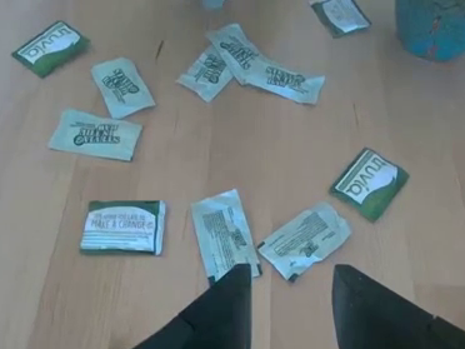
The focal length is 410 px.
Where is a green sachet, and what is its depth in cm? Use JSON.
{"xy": [59, 44], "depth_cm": 33.7}
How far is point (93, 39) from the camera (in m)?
0.346
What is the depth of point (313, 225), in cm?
27.8
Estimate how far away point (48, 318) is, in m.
0.242
